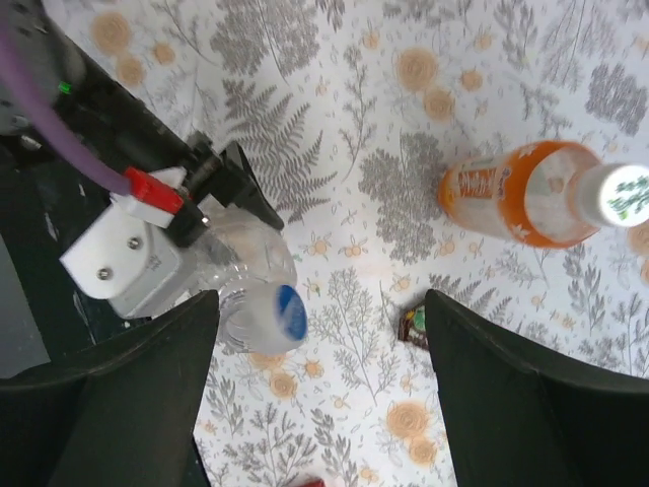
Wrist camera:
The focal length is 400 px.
Is the bottle located at (546, 195) left or right of the gripper, and by how much (centimeters)?
Right 12.2 cm.

Along the approach axis only, how far from the fingertips to the white cap located at (611, 198) (centimeters)?
~5.3 cm.

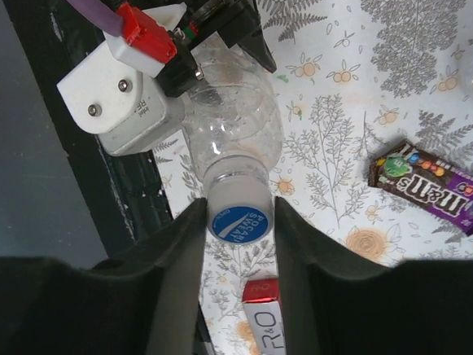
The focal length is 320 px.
Is the bottle located at (231, 124) left or right of the gripper, and by how much (centimeters)?
Left 0.5 cm.

Along the approach axis only, how far from the fingertips to the purple candy pack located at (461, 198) (centimeters)?
~9.7 cm.

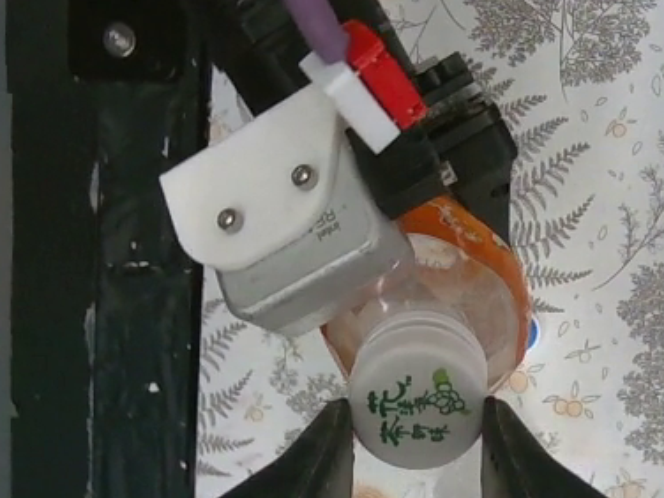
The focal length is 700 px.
Is the bottle located at (438, 336) left or right of the gripper, and by how much (centimeters)?
Right 0.4 cm.

Along the approach axis only, how far from the fingertips to the bottle located at (438, 336) (centimeters)?
~1.1 cm.

